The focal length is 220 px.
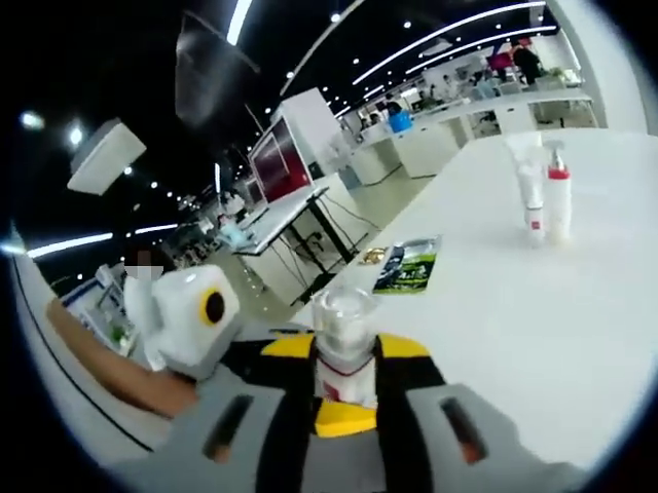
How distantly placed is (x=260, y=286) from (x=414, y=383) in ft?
9.98

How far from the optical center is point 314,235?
2.36m

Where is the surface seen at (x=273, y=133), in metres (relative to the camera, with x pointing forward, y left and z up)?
(0.575, 0.211, 0.329)

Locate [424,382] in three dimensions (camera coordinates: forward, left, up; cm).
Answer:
(6.5, -3.1, -5.4)

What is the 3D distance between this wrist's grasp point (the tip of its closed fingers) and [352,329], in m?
0.04

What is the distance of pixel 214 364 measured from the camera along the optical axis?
11.2 centimetres

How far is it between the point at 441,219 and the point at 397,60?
5.97 m

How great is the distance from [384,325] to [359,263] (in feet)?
0.71

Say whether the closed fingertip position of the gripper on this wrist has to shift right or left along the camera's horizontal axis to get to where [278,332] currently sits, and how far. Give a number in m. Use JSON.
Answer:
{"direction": "left", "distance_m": 0.067}

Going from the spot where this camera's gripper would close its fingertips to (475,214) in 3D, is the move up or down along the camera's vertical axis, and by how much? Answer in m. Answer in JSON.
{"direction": "up", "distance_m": 0.116}

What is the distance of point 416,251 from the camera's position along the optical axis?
1.438 feet

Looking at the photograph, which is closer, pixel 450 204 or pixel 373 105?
pixel 450 204

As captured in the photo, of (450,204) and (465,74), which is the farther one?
(465,74)

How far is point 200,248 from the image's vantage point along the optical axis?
439.3 centimetres

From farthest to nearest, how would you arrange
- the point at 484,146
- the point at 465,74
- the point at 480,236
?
the point at 465,74, the point at 484,146, the point at 480,236

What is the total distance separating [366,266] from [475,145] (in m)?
0.82

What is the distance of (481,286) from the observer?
0.28 metres

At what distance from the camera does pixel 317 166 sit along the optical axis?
465.0 centimetres

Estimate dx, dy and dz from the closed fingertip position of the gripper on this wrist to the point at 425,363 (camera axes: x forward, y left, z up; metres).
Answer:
(-0.049, -0.025, 0.001)

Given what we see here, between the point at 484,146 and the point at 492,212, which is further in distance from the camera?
the point at 484,146

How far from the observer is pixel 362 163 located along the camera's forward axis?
3.80 meters

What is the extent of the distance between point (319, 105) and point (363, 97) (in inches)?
62.23

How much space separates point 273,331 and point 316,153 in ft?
15.40

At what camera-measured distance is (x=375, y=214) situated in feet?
9.13

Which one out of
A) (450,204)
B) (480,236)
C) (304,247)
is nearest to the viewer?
(480,236)

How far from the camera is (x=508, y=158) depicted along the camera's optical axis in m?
0.54

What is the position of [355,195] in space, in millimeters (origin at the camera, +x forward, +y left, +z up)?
(3958, -224, 840)
